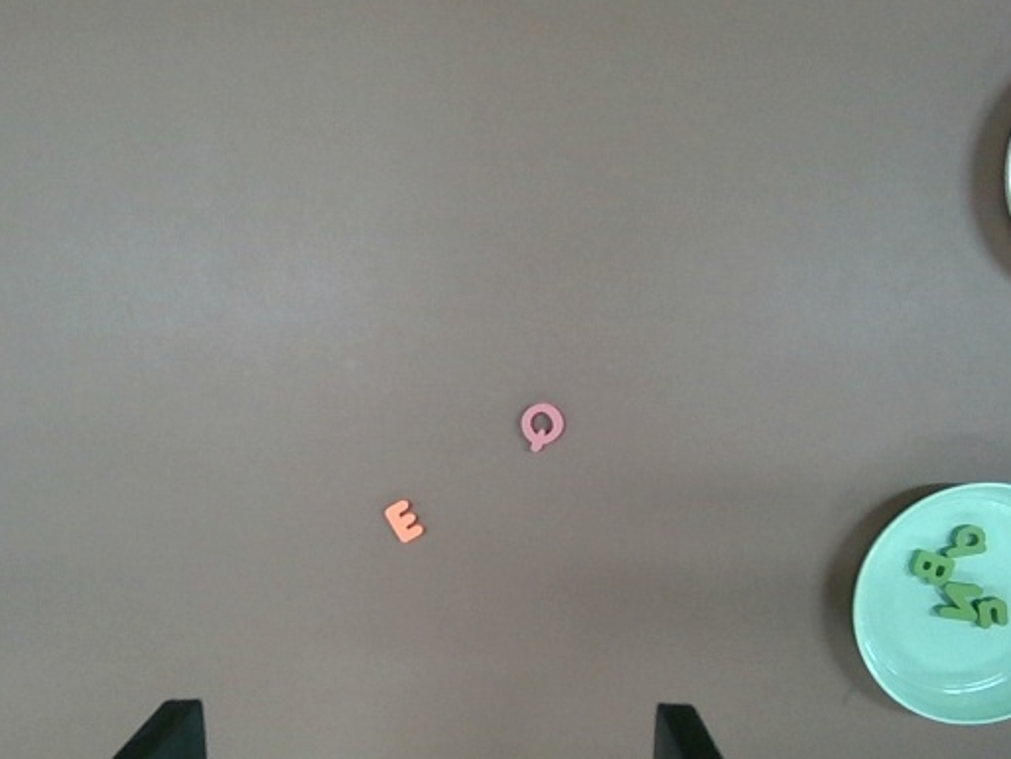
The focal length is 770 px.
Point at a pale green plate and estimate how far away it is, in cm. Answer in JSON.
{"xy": [954, 671], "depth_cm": 63.3}
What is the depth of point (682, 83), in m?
0.59
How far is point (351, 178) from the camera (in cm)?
59.8
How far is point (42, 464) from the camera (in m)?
0.63
